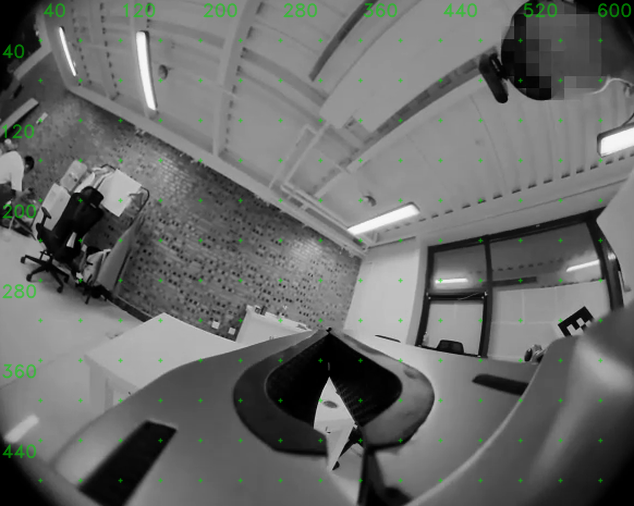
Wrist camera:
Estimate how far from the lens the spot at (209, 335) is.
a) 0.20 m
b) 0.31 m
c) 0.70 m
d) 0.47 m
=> c
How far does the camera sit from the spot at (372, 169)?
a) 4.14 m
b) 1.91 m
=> b
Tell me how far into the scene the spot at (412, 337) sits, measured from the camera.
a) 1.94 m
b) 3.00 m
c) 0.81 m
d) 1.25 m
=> a
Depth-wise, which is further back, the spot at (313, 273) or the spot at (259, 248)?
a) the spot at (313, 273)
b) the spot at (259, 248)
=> a
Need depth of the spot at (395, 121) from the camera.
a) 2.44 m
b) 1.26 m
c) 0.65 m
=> b
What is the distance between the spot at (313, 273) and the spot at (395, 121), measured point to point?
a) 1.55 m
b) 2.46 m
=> b
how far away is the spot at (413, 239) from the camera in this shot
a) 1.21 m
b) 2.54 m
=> b
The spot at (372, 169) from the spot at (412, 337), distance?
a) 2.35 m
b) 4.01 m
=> a
